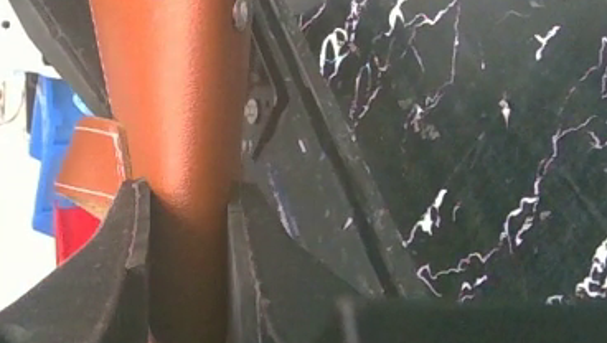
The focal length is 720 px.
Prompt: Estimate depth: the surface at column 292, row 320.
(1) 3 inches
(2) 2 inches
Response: 1

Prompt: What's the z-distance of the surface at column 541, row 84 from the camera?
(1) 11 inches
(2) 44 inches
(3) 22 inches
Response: 1

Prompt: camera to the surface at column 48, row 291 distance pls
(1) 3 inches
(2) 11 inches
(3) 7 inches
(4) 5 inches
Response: 1

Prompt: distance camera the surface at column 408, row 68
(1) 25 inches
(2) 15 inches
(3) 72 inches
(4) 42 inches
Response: 2

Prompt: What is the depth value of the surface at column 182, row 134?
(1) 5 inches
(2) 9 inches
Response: 1

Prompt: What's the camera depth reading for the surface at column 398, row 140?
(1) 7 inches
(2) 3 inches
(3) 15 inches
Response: 3

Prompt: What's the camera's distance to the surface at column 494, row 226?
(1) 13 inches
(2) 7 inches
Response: 1

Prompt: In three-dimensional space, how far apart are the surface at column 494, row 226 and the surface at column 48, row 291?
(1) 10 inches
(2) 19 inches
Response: 1

